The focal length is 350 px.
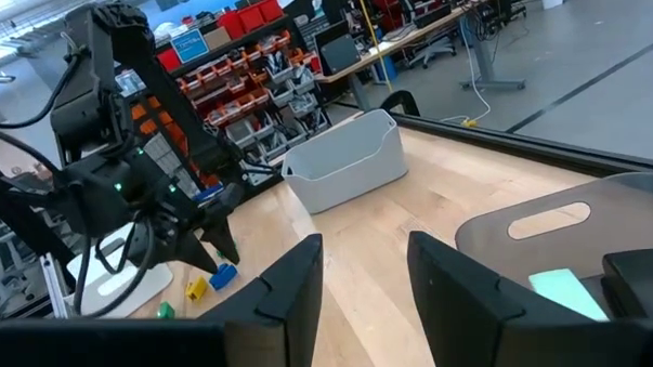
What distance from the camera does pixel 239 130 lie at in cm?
233.6

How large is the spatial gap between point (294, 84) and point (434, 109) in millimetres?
1476

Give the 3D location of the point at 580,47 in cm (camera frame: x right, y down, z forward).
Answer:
(214.5, -115.1, 291.9)

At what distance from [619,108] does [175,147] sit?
279.9cm

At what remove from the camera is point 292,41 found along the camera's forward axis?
2342 millimetres

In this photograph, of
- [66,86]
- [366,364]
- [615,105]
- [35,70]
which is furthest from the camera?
[35,70]

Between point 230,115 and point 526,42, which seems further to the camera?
point 526,42

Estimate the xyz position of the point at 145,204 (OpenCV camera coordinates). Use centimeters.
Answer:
(-21.1, 2.4, 40.9)

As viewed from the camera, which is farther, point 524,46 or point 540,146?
point 524,46

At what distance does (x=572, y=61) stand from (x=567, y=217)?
10.350 feet

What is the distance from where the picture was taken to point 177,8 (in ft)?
13.75

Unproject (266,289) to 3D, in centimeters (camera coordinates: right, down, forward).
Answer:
(-1.2, 2.1, 6.8)

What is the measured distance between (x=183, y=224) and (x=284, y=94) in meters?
1.96

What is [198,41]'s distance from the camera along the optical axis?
214.1 cm

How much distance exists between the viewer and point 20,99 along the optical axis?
13.519ft

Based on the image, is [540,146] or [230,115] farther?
[230,115]

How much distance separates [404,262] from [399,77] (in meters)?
4.74

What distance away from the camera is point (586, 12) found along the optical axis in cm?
364.5

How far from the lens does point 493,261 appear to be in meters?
0.27

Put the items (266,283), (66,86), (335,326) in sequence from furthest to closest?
(66,86), (335,326), (266,283)

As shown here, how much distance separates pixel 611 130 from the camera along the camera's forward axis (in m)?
1.79

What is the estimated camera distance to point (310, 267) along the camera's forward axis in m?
0.08

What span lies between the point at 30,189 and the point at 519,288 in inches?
31.82
